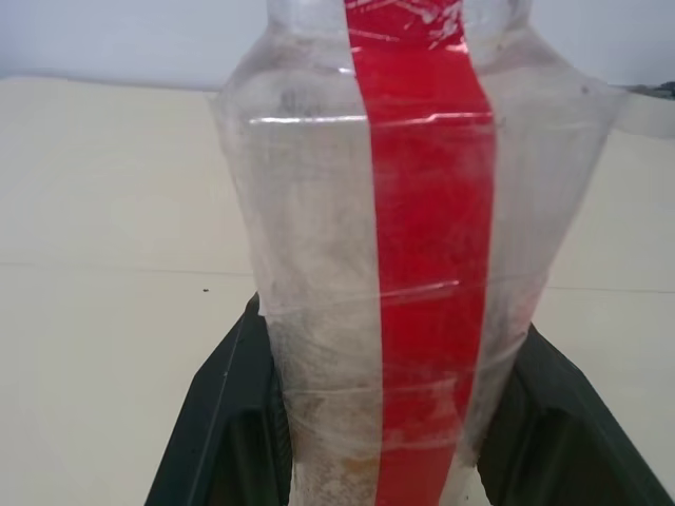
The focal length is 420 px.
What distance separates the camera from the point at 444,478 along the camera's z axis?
6.9cm

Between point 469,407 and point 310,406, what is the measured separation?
25mm

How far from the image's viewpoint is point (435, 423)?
0.063 m

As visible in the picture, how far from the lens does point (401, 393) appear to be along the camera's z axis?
62 mm

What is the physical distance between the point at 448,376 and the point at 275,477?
0.031 m

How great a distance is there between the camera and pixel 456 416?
2.52 inches

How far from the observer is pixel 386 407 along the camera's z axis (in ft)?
0.204

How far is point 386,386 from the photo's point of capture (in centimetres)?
6.2

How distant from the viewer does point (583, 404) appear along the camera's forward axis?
6.2 centimetres

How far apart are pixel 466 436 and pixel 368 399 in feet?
0.060

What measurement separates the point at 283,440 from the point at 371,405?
0.016m

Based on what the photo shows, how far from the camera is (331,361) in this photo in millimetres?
63

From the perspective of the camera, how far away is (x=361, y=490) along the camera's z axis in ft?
0.227

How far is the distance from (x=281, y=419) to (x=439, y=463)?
0.087 feet

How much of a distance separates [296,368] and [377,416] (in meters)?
0.014

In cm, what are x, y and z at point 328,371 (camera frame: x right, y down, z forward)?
(-0.1, 1.8, 6.3)

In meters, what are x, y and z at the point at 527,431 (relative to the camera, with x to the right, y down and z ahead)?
(0.028, 0.026, 0.061)

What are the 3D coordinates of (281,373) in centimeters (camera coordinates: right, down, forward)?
(-0.9, 1.9, 6.7)
